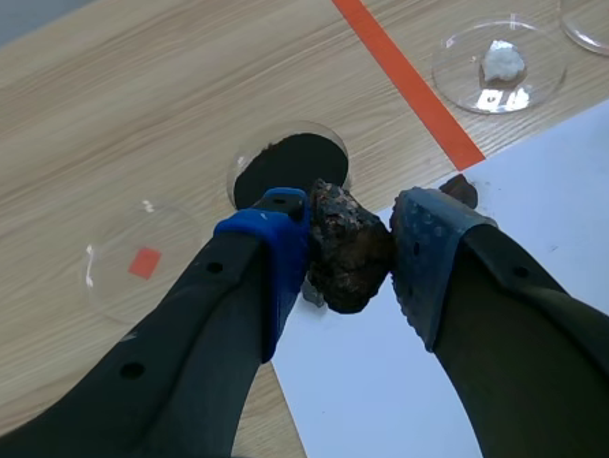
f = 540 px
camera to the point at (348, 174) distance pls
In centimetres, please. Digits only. 37.0
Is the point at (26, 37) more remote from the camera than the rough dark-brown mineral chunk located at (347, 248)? yes
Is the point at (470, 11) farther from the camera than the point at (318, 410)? yes
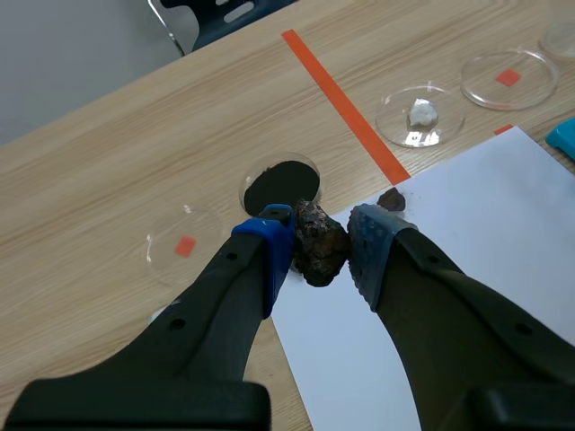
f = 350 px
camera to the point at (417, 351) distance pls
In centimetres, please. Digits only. 10.2
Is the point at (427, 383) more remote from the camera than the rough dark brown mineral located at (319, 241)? no
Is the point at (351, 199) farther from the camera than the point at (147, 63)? no
